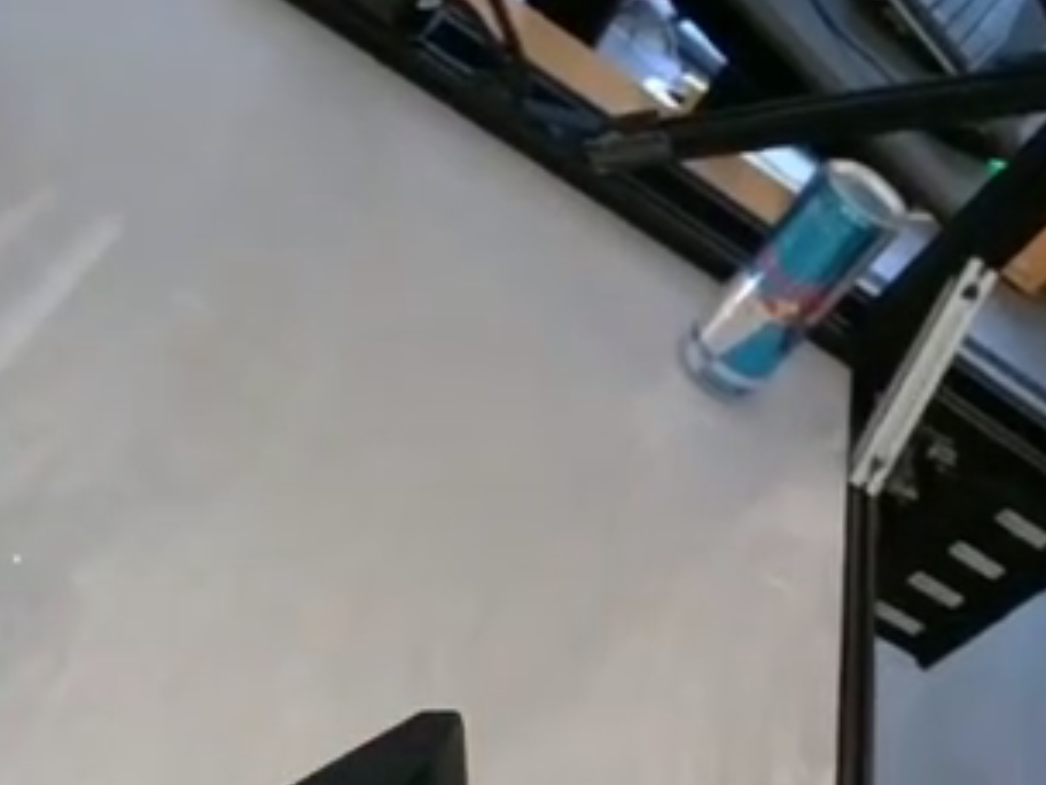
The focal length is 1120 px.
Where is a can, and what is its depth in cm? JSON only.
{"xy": [834, 228], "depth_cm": 55.7}
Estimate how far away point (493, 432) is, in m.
0.52
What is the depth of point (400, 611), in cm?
43.2
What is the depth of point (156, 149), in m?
0.49
